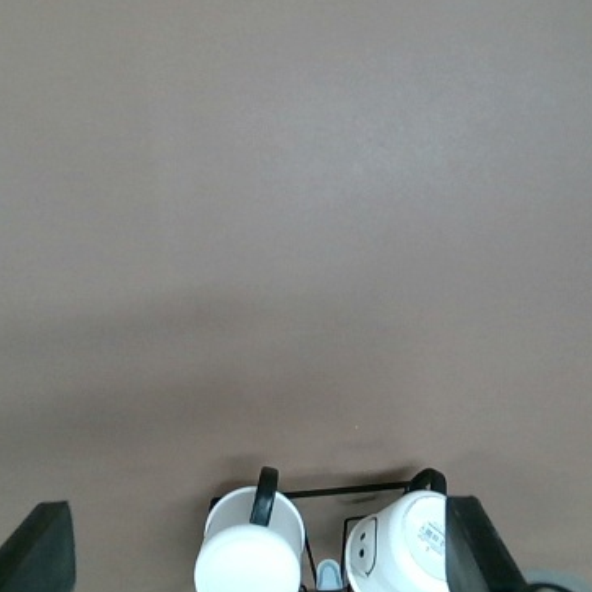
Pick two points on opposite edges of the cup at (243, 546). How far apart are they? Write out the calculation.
True size ≈ 8.1 cm
Endpoints: (204, 542), (301, 554)
Size in pixels = √((301 - 204)² + (554 - 542)²) = 98 px
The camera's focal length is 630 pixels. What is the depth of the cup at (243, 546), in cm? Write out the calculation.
Depth = focal length · true size / size in pixels = 630 · 8.1 / 98 = 52.1 cm
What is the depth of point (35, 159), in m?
0.612
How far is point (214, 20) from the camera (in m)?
0.598
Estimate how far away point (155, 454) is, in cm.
65.1
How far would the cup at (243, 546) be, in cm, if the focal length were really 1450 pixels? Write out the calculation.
Depth = focal length · true size / size in pixels = 1450 · 8.1 / 98 = 119.8 cm
